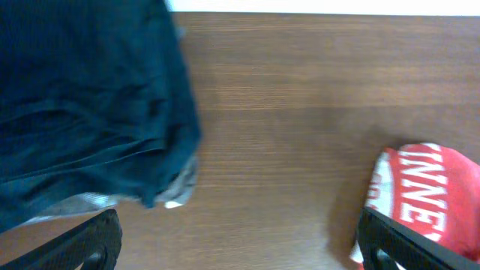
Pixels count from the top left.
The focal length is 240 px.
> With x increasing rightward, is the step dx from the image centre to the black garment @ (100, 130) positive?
no
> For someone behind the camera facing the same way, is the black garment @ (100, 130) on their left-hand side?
yes
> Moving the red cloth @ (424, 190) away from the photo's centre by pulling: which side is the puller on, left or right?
right
